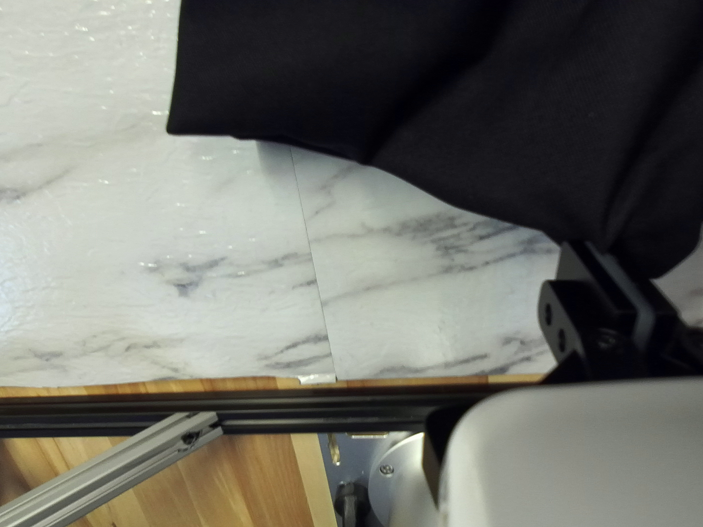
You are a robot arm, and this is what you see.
Operator: does the point at 326,35 sit closer to the lens than the point at 374,370 does
Return a boolean.
Robot: true
Operator: Distance of the point at 100,378 relative to the point at 326,35?
Robot: 10.7 inches
Operator: The point at 157,41 is it farther from camera than the point at 387,301? Return a boolean.
Robot: false
